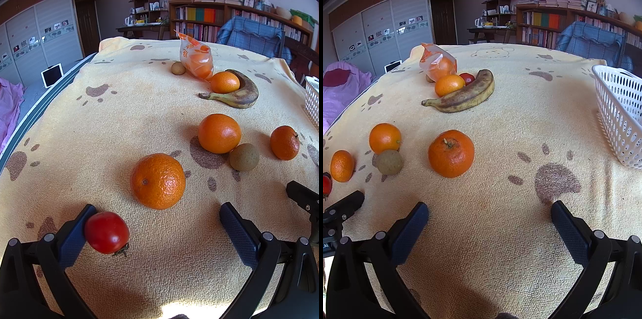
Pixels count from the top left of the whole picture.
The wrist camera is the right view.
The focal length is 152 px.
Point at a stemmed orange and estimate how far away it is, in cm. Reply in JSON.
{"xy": [451, 153], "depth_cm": 11.1}
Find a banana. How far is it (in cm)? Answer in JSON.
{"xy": [463, 96], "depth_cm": 17.0}
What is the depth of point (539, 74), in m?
0.243
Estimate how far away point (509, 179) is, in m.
0.129
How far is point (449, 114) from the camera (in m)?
0.184
